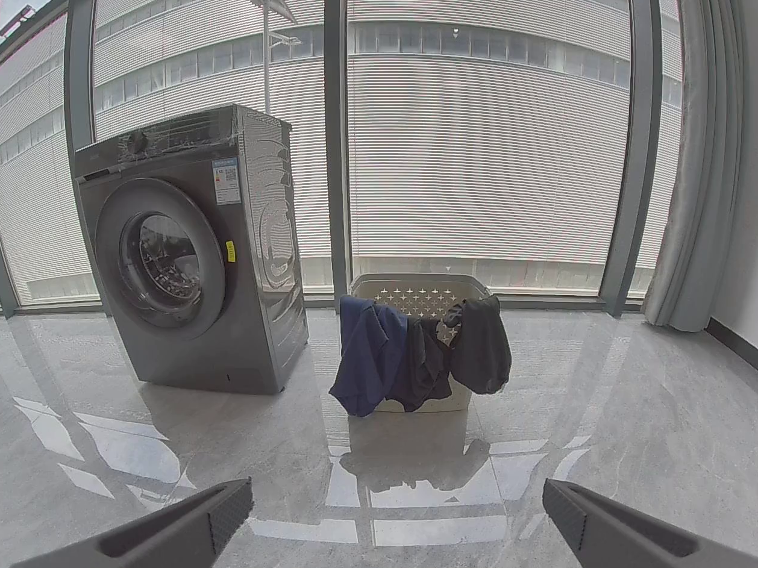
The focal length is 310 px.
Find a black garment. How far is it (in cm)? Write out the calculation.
Location: (422, 379)
Edge pixels: (414, 410), (439, 320)
Size in the image = sqrt((439 - 414)^2 + (410 - 320)^2) = 93 px
True size ≈ 24.6 cm
Distance = focal length * true size / size in the image = 310 * 24.6 / 93 = 82.0 cm
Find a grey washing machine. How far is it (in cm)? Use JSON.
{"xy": [185, 202], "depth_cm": 65.4}
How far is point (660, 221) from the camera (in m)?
1.343
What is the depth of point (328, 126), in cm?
113.2
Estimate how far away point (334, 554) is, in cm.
53.4
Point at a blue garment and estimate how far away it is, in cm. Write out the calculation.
Location: (374, 330)
Edge pixels: (341, 355), (401, 361)
Size in the image = sqrt((401 - 341)^2 + (361 - 355)^2) = 60 px
True size ≈ 14.5 cm
Distance = focal length * true size / size in the image = 310 * 14.5 / 60 = 74.9 cm
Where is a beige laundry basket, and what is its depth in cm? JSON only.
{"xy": [418, 295], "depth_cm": 98.7}
